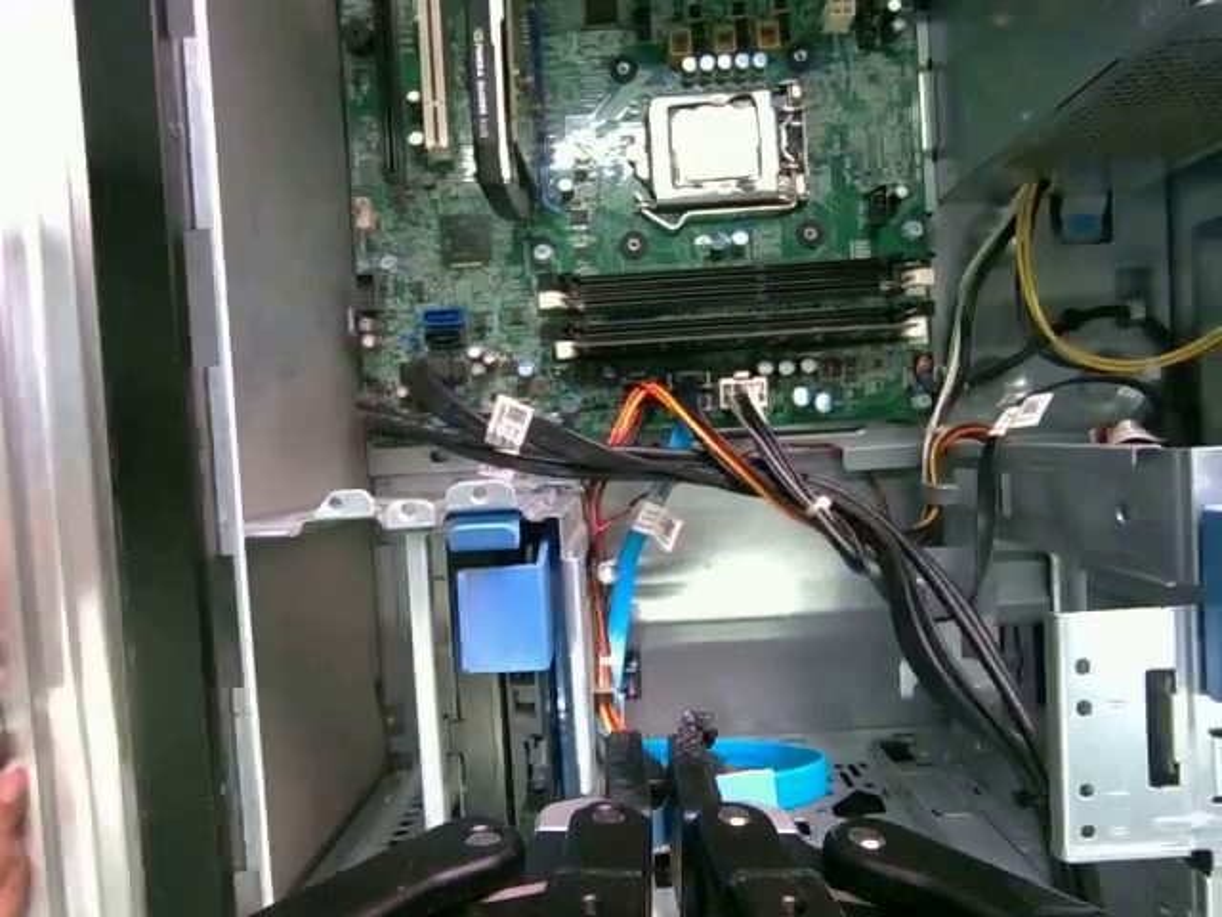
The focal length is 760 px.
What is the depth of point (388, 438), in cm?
33.0
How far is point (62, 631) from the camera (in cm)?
35.5
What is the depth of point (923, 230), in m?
0.317
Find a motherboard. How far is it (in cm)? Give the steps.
Location: (613, 195)
Endpoints: (354, 220), (925, 207)
Apparent span = √((925 − 354)² + (220 − 207)²) = 571 px
Real span ≈ 24.2 cm
Distance from the camera = focal length × real span ÷ apparent span = 760 × 24.2 ÷ 571 = 32.2 cm
